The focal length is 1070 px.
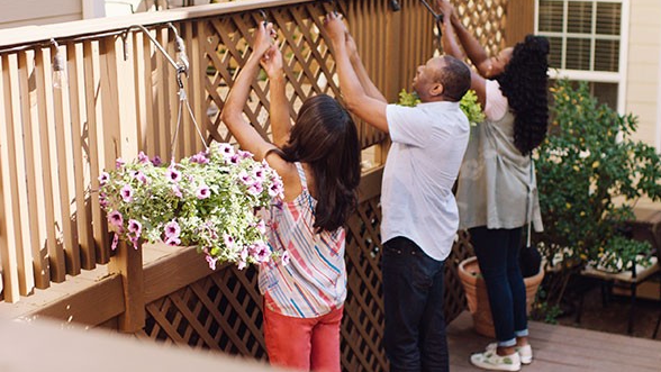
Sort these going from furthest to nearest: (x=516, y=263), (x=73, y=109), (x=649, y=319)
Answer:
(x=649, y=319)
(x=516, y=263)
(x=73, y=109)

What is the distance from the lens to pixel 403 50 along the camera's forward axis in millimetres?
6009

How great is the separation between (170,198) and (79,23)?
68 cm

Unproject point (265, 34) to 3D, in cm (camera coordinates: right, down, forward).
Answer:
(-26, -62, 437)

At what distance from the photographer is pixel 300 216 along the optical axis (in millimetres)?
4055

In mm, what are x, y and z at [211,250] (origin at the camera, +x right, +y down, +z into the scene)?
(-395, 214, 3553)

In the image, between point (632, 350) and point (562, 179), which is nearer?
point (632, 350)

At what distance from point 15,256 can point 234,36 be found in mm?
1449

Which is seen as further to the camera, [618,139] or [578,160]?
[618,139]

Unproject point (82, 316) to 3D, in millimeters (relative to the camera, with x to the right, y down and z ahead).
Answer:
(-881, 464, 3791)

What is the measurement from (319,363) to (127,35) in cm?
149

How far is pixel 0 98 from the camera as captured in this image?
11.1 feet

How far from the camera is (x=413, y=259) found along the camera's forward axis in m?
4.69

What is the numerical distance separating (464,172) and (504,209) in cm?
32

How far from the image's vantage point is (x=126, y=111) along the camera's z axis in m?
3.88

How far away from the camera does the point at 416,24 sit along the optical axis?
613 cm

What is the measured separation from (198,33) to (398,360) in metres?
1.74

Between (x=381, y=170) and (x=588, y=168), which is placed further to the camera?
(x=588, y=168)

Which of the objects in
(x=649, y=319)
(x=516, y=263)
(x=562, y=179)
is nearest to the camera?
(x=516, y=263)

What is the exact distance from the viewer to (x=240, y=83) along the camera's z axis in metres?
4.18

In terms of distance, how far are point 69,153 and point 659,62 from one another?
9187 mm

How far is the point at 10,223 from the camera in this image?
11.5 feet

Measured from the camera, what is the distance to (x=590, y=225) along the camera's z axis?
314 inches
